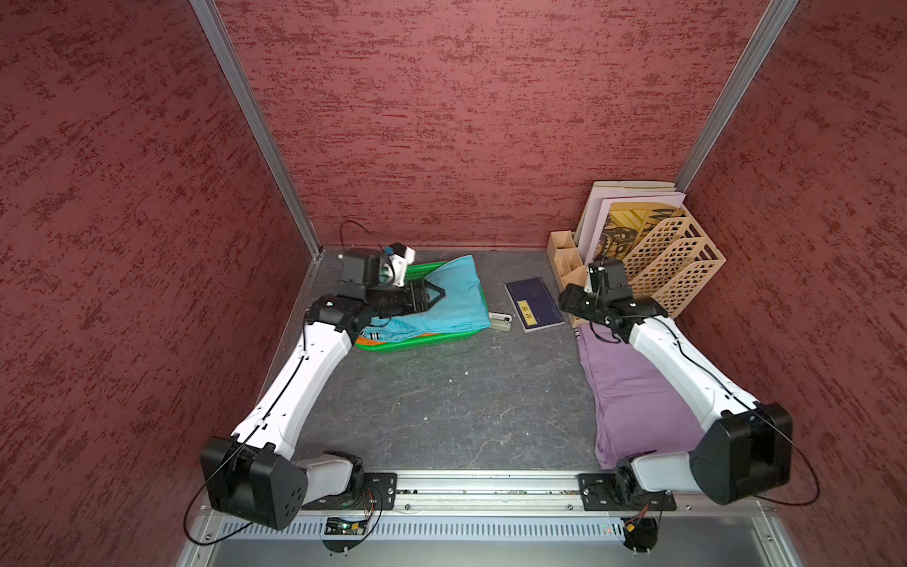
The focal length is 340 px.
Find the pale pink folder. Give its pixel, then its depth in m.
(605, 194), 0.994 m
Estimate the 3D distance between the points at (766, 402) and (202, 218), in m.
1.296
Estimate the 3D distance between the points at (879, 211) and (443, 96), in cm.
85.9
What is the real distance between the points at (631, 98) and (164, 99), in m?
1.012
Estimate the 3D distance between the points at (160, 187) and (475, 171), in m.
0.727
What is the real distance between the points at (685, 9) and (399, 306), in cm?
86.1
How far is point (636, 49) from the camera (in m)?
0.777
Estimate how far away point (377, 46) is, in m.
0.768
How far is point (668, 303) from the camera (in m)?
0.970
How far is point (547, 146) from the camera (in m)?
0.959
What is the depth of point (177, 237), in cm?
66.7
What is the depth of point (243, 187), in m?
0.871
